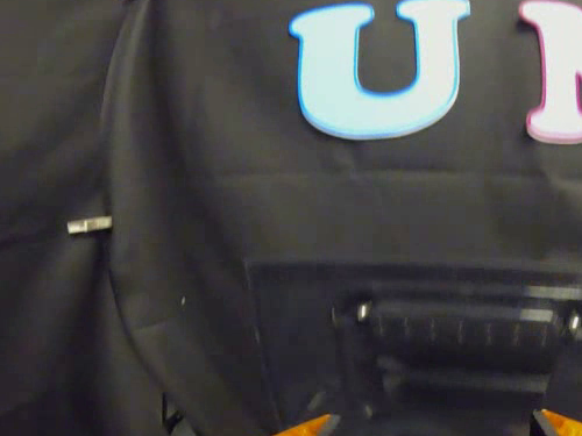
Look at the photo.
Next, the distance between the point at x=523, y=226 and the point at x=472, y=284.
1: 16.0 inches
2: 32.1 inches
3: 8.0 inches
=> 1: 16.0 inches
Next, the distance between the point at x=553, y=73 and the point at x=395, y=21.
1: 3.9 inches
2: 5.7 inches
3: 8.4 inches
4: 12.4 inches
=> 4: 12.4 inches
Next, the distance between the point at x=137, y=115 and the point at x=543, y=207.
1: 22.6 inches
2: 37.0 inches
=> 2: 37.0 inches
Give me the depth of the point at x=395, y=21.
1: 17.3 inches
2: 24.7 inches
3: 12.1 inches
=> 2: 24.7 inches
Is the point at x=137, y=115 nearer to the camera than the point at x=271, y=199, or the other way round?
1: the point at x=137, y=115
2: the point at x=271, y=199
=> 2: the point at x=271, y=199
